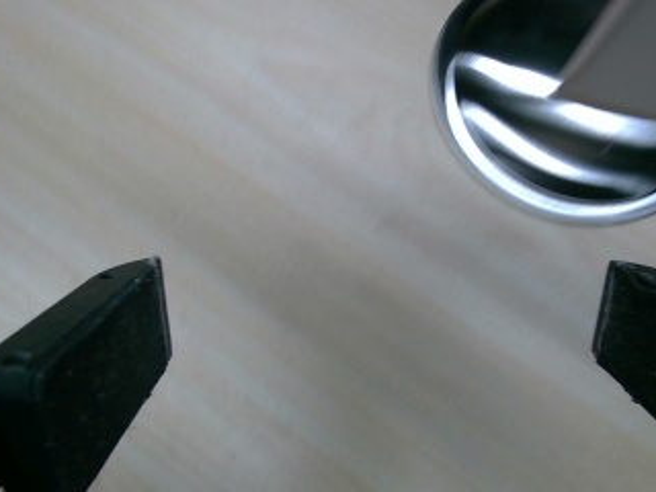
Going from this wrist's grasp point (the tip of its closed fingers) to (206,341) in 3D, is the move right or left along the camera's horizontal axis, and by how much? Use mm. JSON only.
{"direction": "left", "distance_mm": 68}

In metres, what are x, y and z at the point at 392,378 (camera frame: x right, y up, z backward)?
(0.029, -0.059, -0.198)

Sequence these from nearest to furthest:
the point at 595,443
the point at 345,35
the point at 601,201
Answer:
the point at 595,443, the point at 601,201, the point at 345,35

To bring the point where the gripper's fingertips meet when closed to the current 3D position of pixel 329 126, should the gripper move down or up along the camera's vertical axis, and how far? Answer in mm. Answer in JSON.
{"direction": "up", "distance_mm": 68}

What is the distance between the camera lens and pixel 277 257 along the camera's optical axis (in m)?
0.213

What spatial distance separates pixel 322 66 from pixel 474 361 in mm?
169

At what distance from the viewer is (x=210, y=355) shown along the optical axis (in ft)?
0.665

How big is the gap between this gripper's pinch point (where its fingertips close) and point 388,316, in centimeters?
9.7

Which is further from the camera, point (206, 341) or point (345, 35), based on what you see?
point (345, 35)

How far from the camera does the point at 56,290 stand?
0.212 m

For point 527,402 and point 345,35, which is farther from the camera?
point 345,35

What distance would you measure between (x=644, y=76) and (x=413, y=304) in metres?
0.154

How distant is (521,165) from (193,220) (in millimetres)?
164

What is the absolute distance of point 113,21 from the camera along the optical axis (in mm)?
255

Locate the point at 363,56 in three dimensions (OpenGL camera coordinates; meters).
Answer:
(0.020, 0.103, -0.240)

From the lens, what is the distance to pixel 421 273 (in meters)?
0.209

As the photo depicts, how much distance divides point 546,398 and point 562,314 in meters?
0.039

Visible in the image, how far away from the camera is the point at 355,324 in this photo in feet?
0.669

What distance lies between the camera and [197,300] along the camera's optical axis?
209mm

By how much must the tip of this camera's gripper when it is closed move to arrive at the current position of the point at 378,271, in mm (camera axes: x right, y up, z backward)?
(12, -6, -98)

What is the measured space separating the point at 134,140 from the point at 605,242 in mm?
240

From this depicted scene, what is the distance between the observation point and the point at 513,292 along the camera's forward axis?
0.205 m

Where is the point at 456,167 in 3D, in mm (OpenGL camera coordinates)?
(64, 39, -220)

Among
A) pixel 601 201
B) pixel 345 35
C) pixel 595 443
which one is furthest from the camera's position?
pixel 345 35

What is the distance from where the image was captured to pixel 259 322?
20.6 centimetres

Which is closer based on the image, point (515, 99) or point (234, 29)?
point (515, 99)

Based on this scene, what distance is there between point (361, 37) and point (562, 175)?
129 mm
